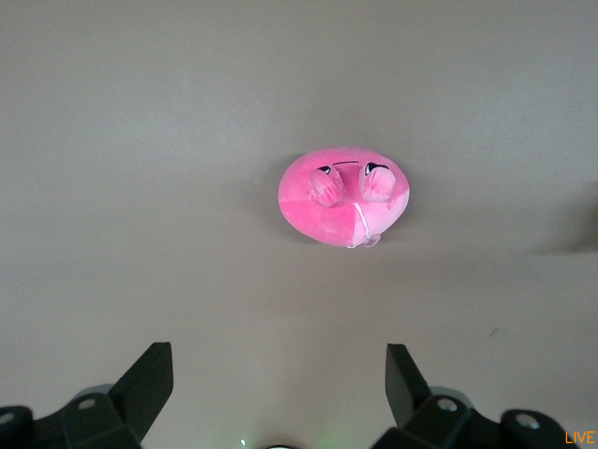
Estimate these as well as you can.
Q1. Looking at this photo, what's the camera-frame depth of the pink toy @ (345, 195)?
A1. 467 millimetres

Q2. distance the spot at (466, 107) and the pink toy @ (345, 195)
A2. 283 millimetres

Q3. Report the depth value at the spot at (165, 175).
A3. 621 millimetres

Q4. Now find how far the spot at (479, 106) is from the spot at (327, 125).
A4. 246 millimetres

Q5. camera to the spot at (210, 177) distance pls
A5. 619 millimetres

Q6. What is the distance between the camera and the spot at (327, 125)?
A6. 596 millimetres

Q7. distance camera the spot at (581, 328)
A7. 634 millimetres

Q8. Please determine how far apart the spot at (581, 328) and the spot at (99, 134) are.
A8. 906 millimetres

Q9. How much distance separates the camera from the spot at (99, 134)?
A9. 614 millimetres

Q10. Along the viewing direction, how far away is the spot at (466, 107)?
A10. 580 millimetres

